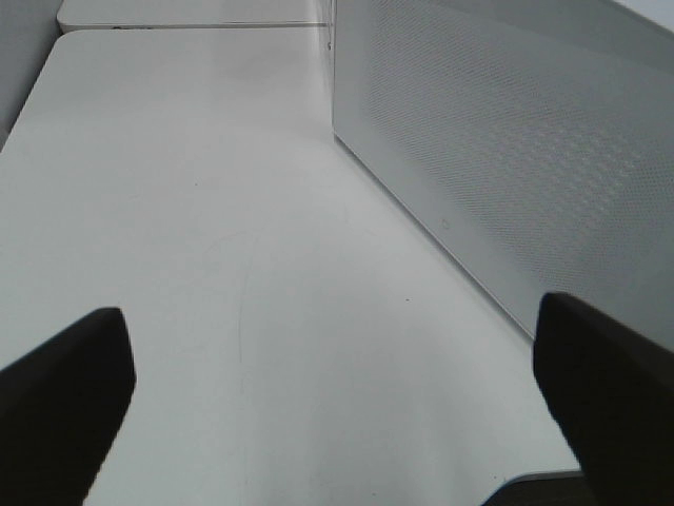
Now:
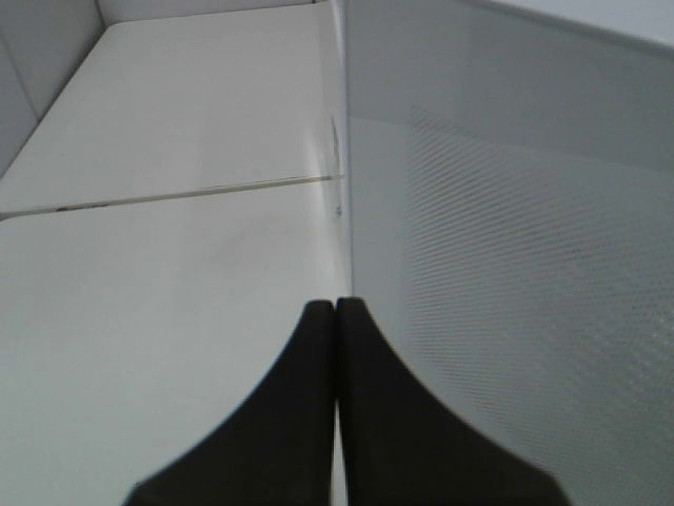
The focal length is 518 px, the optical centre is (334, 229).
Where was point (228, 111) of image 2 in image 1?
out of view
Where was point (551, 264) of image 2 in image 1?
[430, 44]
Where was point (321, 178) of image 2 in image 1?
[318, 24]
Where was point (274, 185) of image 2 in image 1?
[281, 25]
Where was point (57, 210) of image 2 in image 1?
[113, 28]
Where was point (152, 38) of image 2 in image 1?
out of view
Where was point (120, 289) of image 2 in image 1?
[168, 86]
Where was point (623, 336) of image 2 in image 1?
[454, 77]
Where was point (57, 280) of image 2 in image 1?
[121, 77]
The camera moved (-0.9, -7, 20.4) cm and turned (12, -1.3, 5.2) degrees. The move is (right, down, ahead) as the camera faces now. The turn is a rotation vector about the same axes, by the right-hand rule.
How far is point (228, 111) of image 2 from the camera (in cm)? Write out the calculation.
Same point in image 1: out of view, so can't triangulate
Depth by eye: about 72.7 cm
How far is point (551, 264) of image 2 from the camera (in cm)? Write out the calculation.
Same point in image 1: (430, 44)
Lens distortion: small
With the camera's turn undone = (430, 44) rotated by (-12, 1.3, -5.2) degrees = (425, 151)
Parallax in x = 425 - 551 = -126 px
Pixels from centre = 425 - 334 = 91 px
Depth = (focal length * move right - pixels from centre * move ahead) / parallax = (518 * (-0.9) - 91 * 20.4) / (-126) = (-466.2 - 1856.4) / (-126) = -2322.6 / (-126) = 18.4 cm
